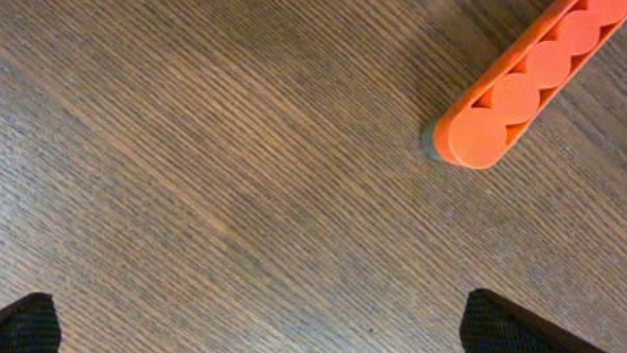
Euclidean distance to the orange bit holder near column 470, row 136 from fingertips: 8.1 cm
